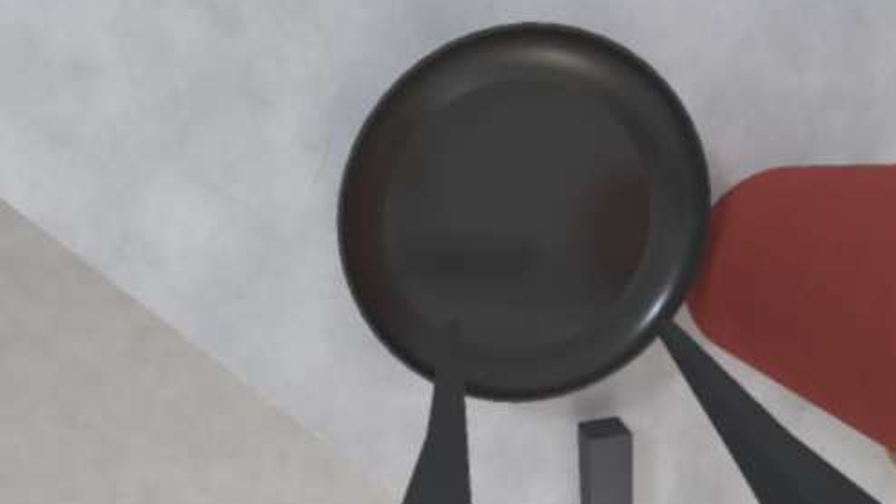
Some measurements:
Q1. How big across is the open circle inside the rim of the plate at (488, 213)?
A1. 0.177 m

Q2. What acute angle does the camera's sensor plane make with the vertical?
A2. 76 deg

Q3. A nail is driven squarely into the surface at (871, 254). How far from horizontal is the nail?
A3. 1 deg

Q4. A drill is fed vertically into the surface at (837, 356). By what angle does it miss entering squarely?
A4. 89 deg

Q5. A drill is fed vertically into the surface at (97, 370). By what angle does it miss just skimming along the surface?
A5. 90 deg

